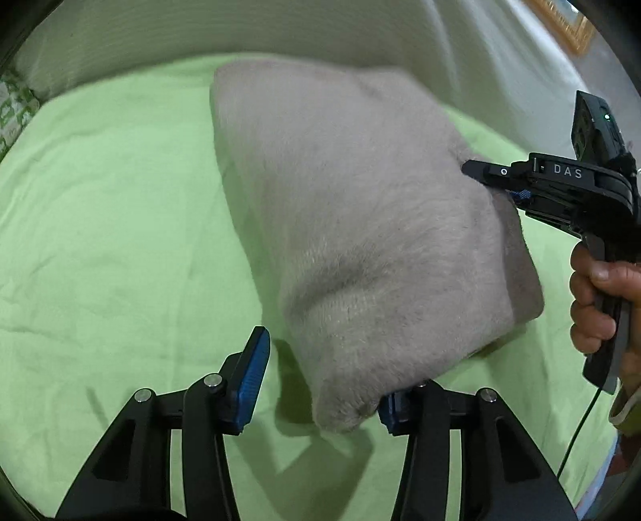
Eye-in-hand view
Length of the straight line joining the light green sheet at (119, 224) and the spot at pixel (123, 259)? Answer in mm.
27 mm
Estimate, in the real 3D scene, the distance from the spot at pixel (267, 92) to the spot at pixel (358, 150). Answer in mm.
90 mm
What depth would a depth sensor at the camera report for the light green sheet at (119, 224)? Answer in mm.
116 mm
Camera-to-spot at pixel (201, 272) range? Answer in mm.
116 mm
Does the gap between the lens and the spot at pixel (108, 323) exceed 200 mm?
no
What's the range from the camera to the spot at pixel (267, 92)? Answer in mm.
146 mm
